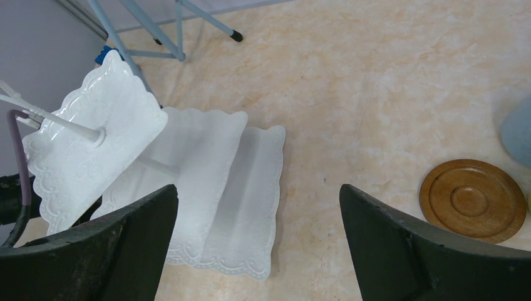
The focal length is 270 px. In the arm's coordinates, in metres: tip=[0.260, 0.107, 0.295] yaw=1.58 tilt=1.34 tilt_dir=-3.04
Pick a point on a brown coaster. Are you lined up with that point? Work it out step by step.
Brown coaster: at (471, 195)
Going straight down, the gripper lands at: (335, 246)
Gap right in the image ≈ 0.179 m
Gap up in the image ≈ 0.051 m
Image right, in the arm's axes = (cos(yaw), sin(yaw)) = (cos(1.58), sin(1.58)) = (-0.009, 1.000)
Image up, in the arm's axes = (-sin(yaw), cos(yaw)) = (-1.000, -0.009)
Move = gap right · image right + gap up · image up = 0.179 · (-0.009, 1.000) + 0.051 · (-1.000, -0.009) = (-0.053, 0.179) m
Goal = tip + move = (0.260, 0.107) + (-0.053, 0.179) = (0.207, 0.286) m
Distance to move = √((-0.053)² + 0.179²) = 0.187 m
Lined up (within 0.02 m)? 0.187 ≥ 0.02, so no
